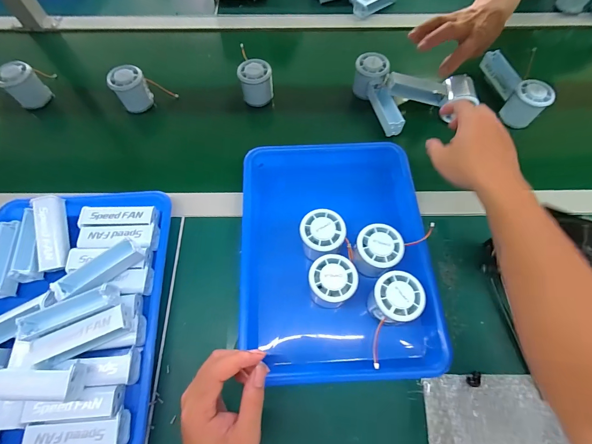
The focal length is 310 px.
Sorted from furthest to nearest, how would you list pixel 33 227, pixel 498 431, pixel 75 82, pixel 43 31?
pixel 75 82 → pixel 43 31 → pixel 33 227 → pixel 498 431

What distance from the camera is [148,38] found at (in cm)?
72.3

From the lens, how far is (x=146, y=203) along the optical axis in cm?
45.5

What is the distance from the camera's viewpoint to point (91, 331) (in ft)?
1.159

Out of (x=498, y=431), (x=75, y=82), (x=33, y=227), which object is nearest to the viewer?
(x=498, y=431)

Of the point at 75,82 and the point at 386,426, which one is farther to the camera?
the point at 75,82

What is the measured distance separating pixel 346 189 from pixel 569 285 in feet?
0.946

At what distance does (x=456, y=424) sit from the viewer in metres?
0.355

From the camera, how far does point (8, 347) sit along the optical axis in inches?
14.87

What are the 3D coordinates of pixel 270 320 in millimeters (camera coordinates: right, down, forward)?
(-34, 129, 408)

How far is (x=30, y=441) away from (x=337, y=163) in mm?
508

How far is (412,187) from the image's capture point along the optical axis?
1.501 feet

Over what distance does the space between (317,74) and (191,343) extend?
2.251 ft

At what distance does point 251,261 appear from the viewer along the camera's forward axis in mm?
419

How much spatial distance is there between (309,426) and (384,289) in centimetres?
18.4

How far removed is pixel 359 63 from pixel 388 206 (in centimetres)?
26.7

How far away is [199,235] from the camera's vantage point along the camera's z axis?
456 mm

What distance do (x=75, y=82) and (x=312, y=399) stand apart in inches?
34.87

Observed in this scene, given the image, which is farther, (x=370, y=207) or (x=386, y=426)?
(x=370, y=207)

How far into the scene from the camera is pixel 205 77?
76.9cm

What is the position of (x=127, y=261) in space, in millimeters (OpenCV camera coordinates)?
(-218, 51, 403)

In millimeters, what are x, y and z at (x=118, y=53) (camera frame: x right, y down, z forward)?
(-417, -397, 730)

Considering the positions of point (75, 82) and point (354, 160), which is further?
point (75, 82)
